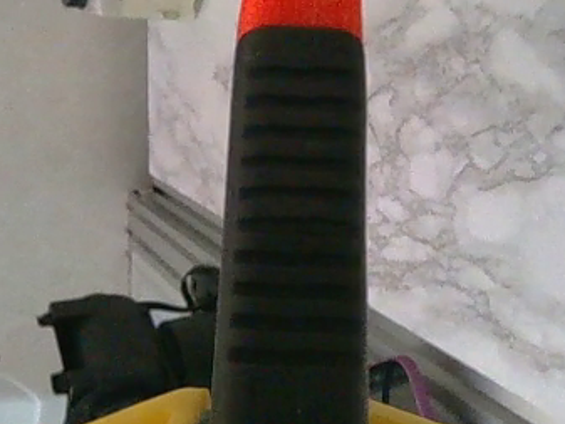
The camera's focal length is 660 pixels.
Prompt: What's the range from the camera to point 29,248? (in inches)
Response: 27.7 in

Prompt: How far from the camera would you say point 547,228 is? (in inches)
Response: 10.3 in

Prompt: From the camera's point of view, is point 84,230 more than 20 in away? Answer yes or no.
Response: yes

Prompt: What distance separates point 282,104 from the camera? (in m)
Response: 0.068 m

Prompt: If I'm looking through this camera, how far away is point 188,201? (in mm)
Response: 610 mm

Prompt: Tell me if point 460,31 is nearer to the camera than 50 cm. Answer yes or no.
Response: yes

